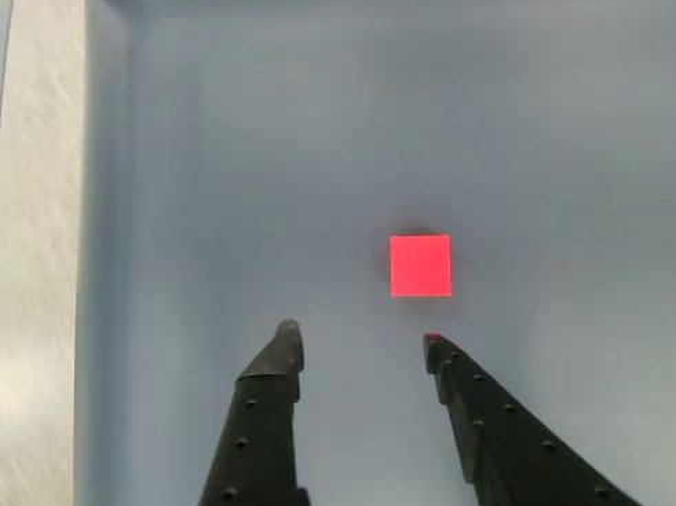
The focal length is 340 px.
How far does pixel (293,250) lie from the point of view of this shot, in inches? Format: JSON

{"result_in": 7.5}

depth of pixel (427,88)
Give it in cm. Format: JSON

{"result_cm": 17.3}

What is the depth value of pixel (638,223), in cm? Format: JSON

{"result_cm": 15.2}

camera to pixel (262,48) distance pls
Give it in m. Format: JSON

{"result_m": 0.192}

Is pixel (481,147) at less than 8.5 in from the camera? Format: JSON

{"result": true}

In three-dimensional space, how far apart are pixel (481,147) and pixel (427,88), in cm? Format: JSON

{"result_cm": 4.3}

